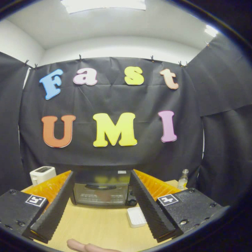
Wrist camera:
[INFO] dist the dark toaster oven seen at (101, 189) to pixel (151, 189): 44.0 cm
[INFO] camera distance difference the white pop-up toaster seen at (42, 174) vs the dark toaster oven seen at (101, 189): 7.8 cm
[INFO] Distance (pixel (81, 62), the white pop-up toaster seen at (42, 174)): 124.7 cm
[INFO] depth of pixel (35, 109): 79.5 cm
